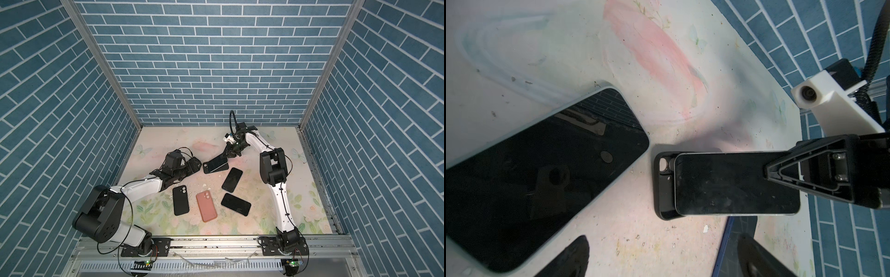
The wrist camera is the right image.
Operator: Sideways move to line up with the pale case at pixel <537, 177>, please.
A: 8.9 centimeters to the right
B: 8.9 centimeters to the left
Robot: B
Operator: Compute the up-down displacement of the pale case at pixel <537, 177> from the gripper's pointing axis in the tool frame.
A: 2.1 centimeters up
B: 2.1 centimeters down
Robot: A
Operator: Approach-axis distance from fingertips to the pale case at pixel <537, 177>, please.
A: 13.9 centimeters
B: 3.3 centimeters
C: 6.8 centimeters
D: 1.6 centimeters
Robot: B
